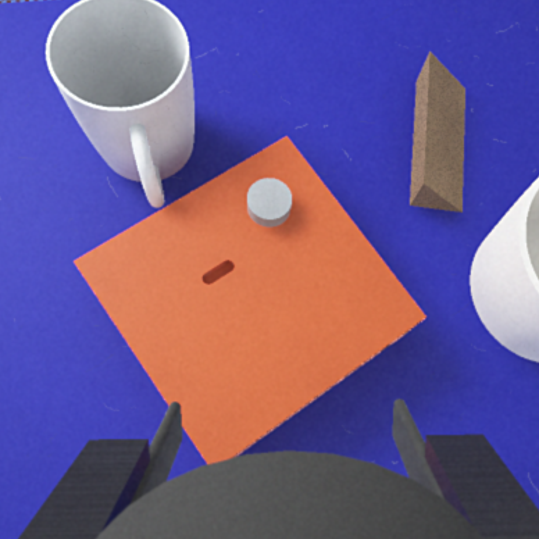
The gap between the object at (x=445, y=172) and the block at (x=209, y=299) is 6.9 cm.
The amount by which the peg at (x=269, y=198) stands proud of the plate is 1.3 cm.
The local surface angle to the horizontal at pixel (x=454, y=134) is 41°.
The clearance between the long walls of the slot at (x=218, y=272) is 0.9 cm.
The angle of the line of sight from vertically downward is 19°.
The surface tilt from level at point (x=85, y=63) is 87°.
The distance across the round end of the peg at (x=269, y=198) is 3.0 cm.
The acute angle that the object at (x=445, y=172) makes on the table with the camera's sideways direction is 83°.
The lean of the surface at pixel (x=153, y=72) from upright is 5°.
